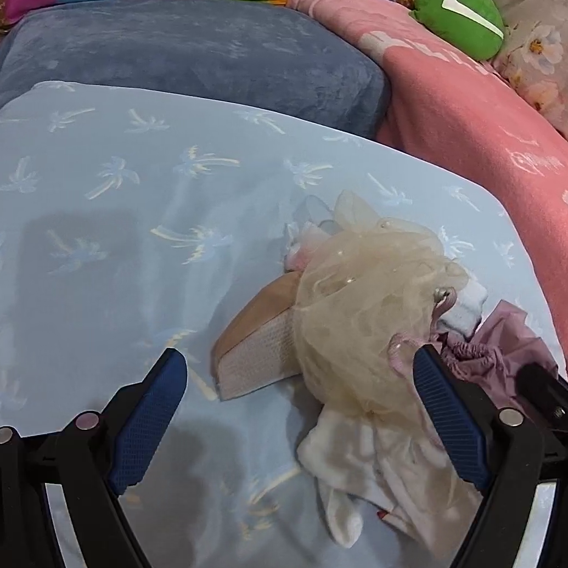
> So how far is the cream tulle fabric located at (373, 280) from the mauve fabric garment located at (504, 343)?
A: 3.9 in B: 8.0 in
A
